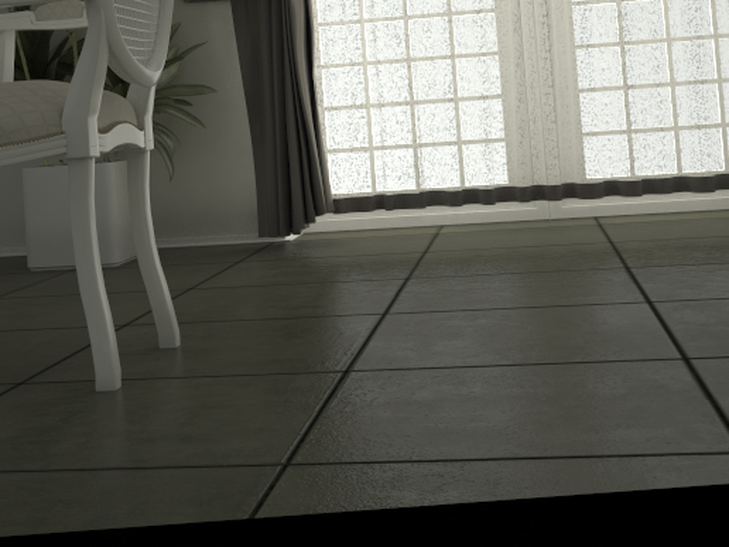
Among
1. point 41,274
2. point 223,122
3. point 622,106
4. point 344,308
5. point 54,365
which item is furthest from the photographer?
point 223,122

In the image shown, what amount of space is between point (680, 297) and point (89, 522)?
169cm

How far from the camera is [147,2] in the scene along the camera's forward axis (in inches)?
96.2

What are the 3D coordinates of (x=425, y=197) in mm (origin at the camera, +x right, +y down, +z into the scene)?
(227, -280, 4638)

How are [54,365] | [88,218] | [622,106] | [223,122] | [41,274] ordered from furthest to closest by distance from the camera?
[223,122] > [622,106] > [41,274] > [54,365] > [88,218]

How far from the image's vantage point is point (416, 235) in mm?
4639

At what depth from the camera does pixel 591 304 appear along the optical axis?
2.84 m

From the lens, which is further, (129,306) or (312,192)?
(312,192)

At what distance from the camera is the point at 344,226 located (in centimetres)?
498

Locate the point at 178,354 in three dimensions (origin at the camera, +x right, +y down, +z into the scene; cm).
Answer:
(-38, 16, 257)

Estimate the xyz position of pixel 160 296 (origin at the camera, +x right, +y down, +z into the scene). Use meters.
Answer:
(-0.42, 0.05, 2.61)

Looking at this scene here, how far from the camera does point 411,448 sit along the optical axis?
1.75 m

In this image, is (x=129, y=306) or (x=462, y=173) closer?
(x=129, y=306)

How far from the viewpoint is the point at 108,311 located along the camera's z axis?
2.27m

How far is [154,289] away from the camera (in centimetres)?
261

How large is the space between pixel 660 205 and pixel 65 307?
8.01 ft

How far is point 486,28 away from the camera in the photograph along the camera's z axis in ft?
14.9

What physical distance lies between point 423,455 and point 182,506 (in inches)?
13.2

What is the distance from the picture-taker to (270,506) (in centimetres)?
154

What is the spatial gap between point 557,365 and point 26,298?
187 cm

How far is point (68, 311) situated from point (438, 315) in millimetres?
1032

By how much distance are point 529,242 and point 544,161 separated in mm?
504
